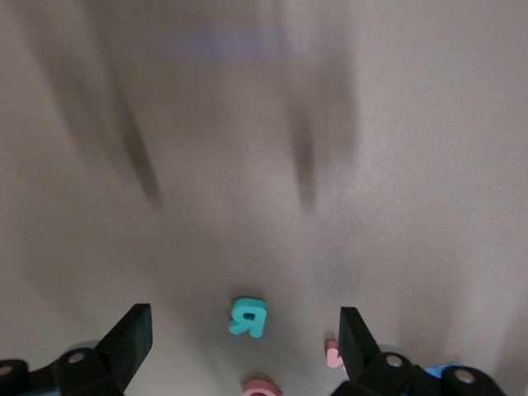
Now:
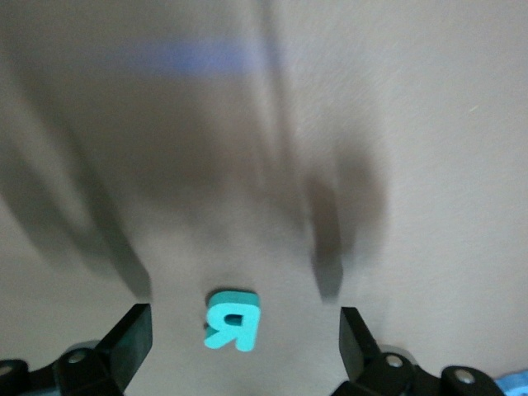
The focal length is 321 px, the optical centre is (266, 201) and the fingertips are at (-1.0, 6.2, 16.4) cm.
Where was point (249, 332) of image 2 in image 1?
[259, 324]
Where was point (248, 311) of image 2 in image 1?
[259, 312]
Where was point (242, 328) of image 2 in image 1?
[254, 322]
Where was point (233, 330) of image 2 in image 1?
[248, 323]
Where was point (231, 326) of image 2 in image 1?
[247, 320]
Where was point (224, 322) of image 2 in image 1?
[243, 318]
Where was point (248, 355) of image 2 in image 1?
[258, 339]
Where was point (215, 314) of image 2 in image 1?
[237, 312]
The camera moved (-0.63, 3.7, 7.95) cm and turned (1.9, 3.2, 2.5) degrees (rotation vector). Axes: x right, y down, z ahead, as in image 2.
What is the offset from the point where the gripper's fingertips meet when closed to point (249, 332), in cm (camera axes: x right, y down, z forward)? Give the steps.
Match in image 1: (259, 324)
Lens distortion: small
Corrected for the turn = (259, 324) rotated by (-1.9, -3.2, -2.5) degrees = (247, 337)
Shift in y = 337 - 332 = 5 px, too small to triangulate
Depth ~ 15.9 cm
Right of the camera = (x - centre x) * depth / focal length = (249 - 266) * 15.9 / 321 = -0.8 cm
Down from the camera = (y - centre y) * depth / focal length = (332 - 201) * 15.9 / 321 = 6.5 cm
Offset = (right, down, depth) - fingertips = (-0.8, 6.5, 15.9) - (-1.0, 6.2, 16.4) = (0.2, 0.3, -0.5) cm
Would closing now pinch that exact spot? yes
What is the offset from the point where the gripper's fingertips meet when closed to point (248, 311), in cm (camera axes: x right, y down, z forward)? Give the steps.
Match in image 1: (259, 312)
Lens distortion: small
Corrected for the turn = (259, 312) rotated by (-1.9, -3.2, -2.5) degrees = (246, 325)
Shift in y = 325 - 311 = 14 px
Pixels from centre = 325 - 201 = 124 px
Depth = (focal length * move down - pixels from centre * move ahead) / shift = (321 * 3.7 - 124 * 7.95) / 14 = (1187.7 - 985.8) / 14 = 201.9 / 14 = 14.4 cm
Right of the camera = (x - centre x) * depth / focal length = (248 - 266) * 14.4 / 321 = -0.8 cm
Down from the camera = (y - centre y) * depth / focal length = (311 - 201) * 14.4 / 321 = 4.9 cm
Offset = (right, down, depth) - fingertips = (-0.8, 4.9, 14.4) - (-1.0, 6.2, 16.4) = (0.2, -1.3, -2.0) cm
Would closing now pinch that exact spot? maybe
